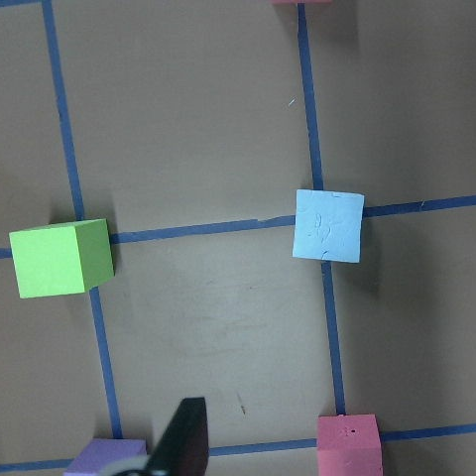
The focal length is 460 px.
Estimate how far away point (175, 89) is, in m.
0.436
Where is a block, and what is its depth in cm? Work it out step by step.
Pixel: (63, 258)
Edges: (57, 224), (66, 293)
Apparent size = sqrt((66 - 57)^2 + (293 - 224)^2) = 70 px
Physical size ≈ 6.3 cm
Depth = focal length * physical size / apparent size = 460 * 6.3 / 70 = 41.4 cm
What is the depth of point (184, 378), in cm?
47.8
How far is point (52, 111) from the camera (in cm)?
44.1
